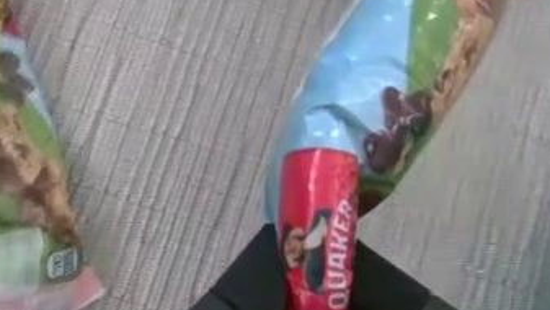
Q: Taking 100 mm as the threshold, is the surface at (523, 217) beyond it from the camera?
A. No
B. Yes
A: B
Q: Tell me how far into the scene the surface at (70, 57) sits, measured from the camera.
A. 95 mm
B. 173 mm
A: B
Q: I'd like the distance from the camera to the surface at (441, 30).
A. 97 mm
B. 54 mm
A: A
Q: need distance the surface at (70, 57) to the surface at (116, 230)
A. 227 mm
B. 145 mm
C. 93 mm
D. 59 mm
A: D
